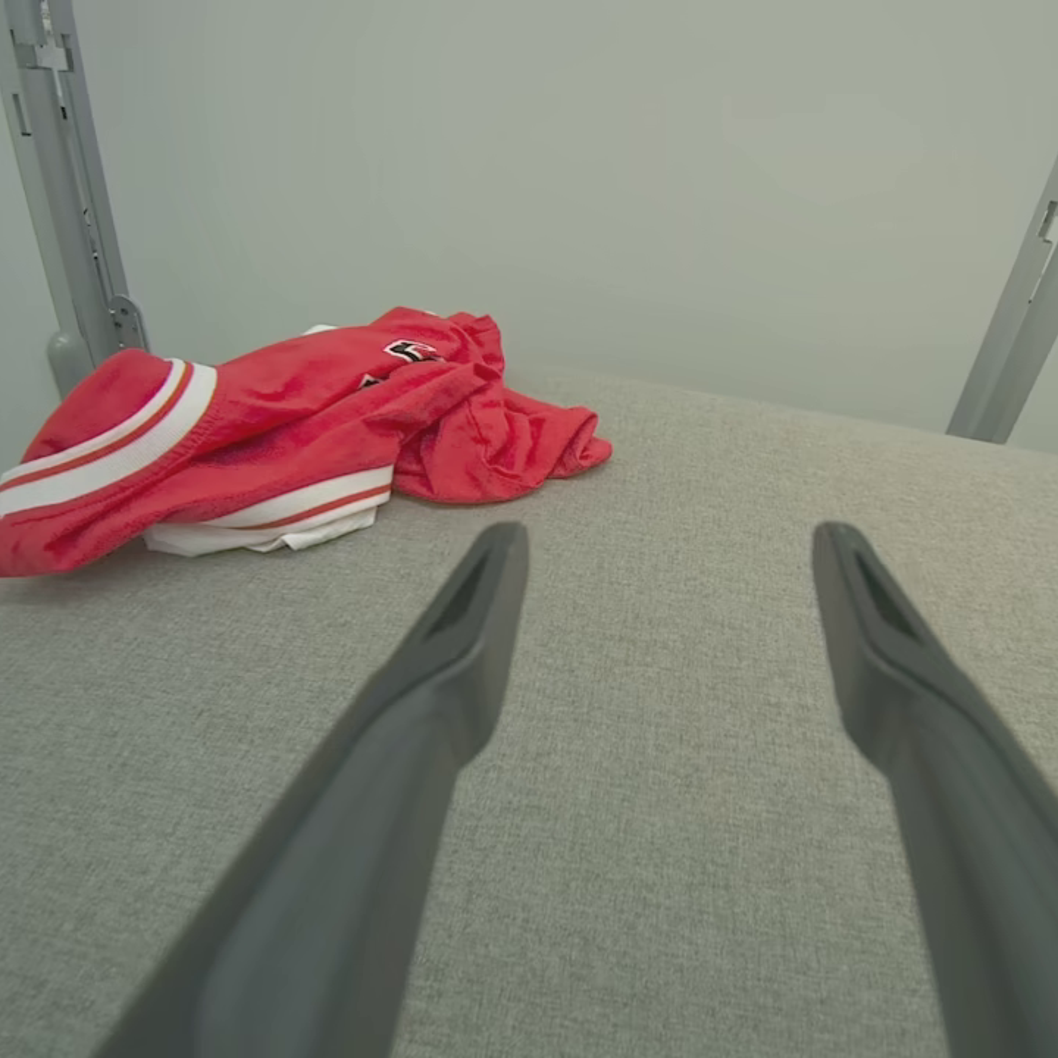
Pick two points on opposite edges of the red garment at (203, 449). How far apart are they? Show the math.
Real size ≈ 23.3 cm
Opposite edges: (0, 480), (534, 399)
Size in the image = √((534 - 0)² + (480 - 399)²) = 540 px
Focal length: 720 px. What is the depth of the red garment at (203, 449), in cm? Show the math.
Depth = focal length · real size / size in the image = 720 · 23.3 / 540 = 31.1 cm
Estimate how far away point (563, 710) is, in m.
0.256
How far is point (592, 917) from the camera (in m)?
0.204
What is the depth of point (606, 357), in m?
0.820
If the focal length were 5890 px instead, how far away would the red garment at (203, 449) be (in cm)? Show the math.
Depth = focal length · real size / size in the image = 5890 · 23.3 / 540 = 254.1 cm
